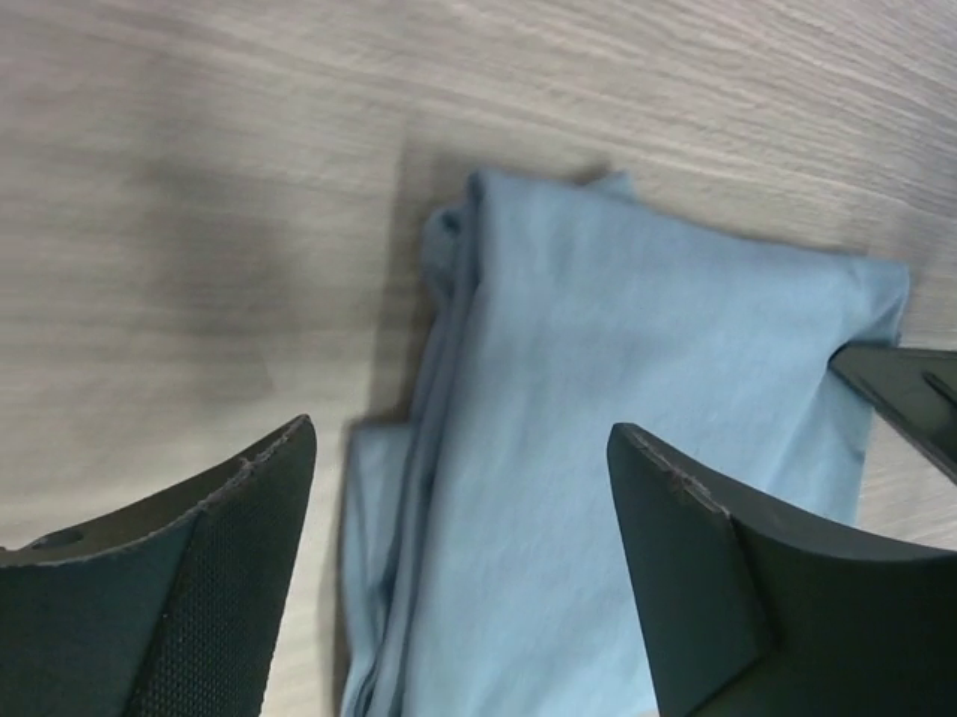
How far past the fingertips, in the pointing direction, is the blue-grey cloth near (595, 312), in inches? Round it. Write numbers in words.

Two inches.

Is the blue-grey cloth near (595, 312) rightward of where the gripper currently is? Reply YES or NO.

YES.

